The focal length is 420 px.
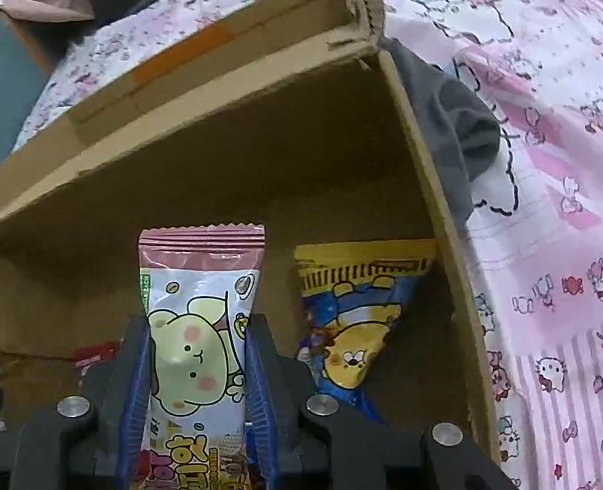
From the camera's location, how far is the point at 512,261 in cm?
22.8

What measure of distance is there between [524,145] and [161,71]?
0.298m

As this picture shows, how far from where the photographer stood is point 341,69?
0.509 ft

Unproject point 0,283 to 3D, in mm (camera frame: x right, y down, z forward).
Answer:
(-207, 30, 235)

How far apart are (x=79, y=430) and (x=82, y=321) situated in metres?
0.270

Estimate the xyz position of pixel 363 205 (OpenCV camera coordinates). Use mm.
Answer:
(37, -22, 243)

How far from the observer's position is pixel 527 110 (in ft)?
0.813

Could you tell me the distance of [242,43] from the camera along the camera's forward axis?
1.024ft

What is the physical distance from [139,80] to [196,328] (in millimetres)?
302

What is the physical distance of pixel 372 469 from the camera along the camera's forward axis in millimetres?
65

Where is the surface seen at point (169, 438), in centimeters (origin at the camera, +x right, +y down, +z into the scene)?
(-3.5, 5.7, 10.7)

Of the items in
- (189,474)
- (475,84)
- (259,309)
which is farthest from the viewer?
(475,84)

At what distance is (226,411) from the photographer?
0.109m

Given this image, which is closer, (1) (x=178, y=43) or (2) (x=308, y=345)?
(2) (x=308, y=345)

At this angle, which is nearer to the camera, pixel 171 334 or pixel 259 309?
pixel 171 334

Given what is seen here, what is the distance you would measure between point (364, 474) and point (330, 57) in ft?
0.475

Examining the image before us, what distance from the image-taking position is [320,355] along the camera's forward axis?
0.200 m

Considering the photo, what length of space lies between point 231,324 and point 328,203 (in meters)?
0.150

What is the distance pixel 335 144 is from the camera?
0.210 meters

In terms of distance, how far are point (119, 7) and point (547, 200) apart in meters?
0.813

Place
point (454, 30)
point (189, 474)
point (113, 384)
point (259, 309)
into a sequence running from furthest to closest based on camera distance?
point (454, 30) > point (259, 309) > point (189, 474) > point (113, 384)

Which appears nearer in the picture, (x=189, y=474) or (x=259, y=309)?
(x=189, y=474)

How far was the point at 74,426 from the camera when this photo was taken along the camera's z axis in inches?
2.58
